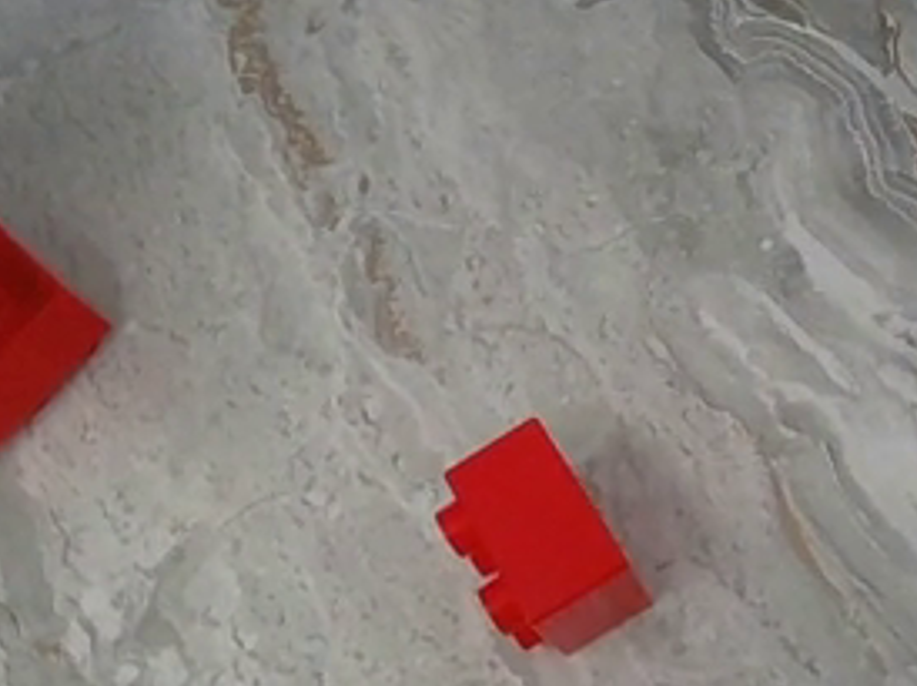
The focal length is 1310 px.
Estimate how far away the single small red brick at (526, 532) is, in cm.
23.7
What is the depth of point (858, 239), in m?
0.256
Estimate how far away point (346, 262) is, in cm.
28.0
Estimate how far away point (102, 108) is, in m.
0.310
